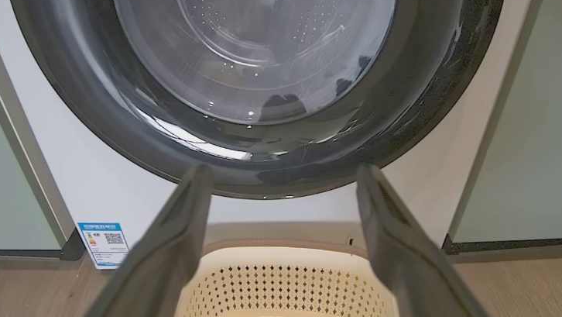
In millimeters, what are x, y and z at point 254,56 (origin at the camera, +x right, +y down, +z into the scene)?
(-31, -120, 446)

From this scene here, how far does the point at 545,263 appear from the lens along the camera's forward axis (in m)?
0.698

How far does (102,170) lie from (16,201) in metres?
0.156

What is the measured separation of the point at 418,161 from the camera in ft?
1.711

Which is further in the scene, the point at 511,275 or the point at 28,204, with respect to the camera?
the point at 511,275

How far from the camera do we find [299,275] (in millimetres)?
587

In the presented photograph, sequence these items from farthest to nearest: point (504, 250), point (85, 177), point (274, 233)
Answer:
point (504, 250) → point (274, 233) → point (85, 177)

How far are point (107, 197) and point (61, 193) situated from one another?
6.5 cm

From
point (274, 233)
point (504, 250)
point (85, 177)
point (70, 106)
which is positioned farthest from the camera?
point (504, 250)

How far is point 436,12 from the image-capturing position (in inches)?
14.27

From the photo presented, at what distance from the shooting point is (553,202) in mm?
579

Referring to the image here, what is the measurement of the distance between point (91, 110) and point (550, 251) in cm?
81.0

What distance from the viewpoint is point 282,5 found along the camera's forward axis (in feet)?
1.337

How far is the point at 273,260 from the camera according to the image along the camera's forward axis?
57.5 cm

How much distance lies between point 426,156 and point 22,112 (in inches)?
20.75

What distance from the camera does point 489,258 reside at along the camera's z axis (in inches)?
27.99

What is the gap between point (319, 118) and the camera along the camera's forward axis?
459mm

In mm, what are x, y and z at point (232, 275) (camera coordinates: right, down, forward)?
(-71, 173, 590)

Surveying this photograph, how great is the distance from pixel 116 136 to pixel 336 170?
267mm

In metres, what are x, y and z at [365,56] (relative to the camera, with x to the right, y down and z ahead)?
(0.095, -0.114, 0.417)

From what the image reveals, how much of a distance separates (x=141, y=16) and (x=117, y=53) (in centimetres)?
4.9

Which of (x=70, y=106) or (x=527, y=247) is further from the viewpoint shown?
(x=527, y=247)

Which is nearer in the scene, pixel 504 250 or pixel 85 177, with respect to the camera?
pixel 85 177
